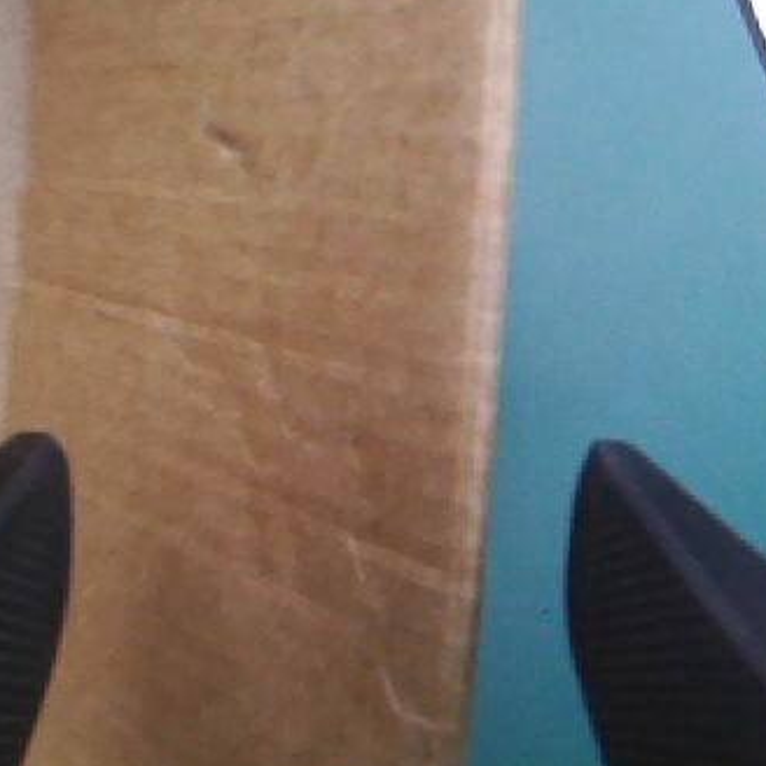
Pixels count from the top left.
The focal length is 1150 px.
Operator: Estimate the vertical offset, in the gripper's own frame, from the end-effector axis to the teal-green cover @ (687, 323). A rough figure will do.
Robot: 23 mm down
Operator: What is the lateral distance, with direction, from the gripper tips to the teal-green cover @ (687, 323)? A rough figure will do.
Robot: 70 mm to the right
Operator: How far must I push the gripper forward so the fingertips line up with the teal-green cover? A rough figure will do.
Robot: Roughly 95 mm
